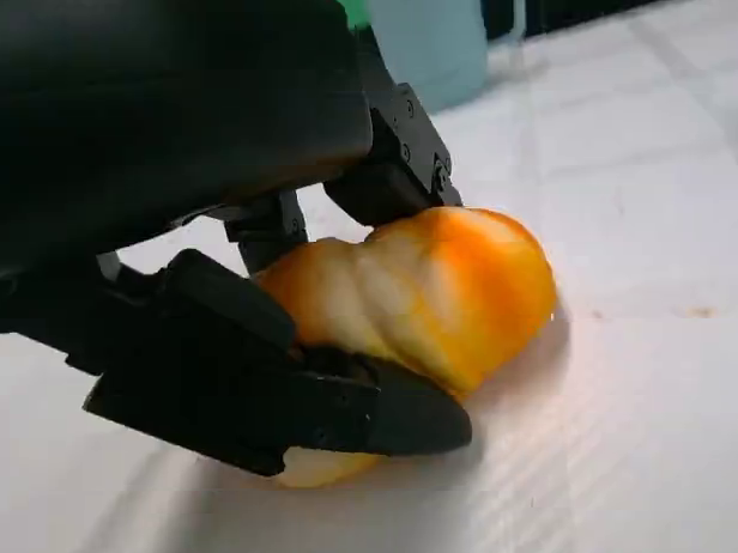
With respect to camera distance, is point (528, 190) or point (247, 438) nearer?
point (247, 438)

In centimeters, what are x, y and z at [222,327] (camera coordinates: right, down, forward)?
(-2.6, 0.9, 8.4)

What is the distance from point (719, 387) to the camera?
0.110 metres

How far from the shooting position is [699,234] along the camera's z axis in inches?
6.00

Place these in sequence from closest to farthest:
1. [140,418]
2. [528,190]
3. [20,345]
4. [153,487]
[140,418] → [153,487] → [528,190] → [20,345]

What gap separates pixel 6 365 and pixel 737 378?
0.319 metres

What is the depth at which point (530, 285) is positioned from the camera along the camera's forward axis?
12.5 centimetres

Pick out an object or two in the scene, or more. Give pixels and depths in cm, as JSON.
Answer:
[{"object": "orange-and-white bread roll", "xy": [410, 292], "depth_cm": 11.4}]

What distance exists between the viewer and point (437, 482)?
116mm

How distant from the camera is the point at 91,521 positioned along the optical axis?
0.144 metres

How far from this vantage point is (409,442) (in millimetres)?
100

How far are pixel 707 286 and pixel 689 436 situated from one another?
53 mm

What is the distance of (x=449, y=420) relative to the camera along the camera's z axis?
10.8 cm

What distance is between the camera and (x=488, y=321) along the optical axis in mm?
120

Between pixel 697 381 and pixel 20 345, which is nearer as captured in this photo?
pixel 697 381

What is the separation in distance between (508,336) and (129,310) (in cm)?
8.9

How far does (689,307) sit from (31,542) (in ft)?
0.688

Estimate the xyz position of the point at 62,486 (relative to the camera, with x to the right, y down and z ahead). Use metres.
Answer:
(-0.105, 0.072, 0.161)
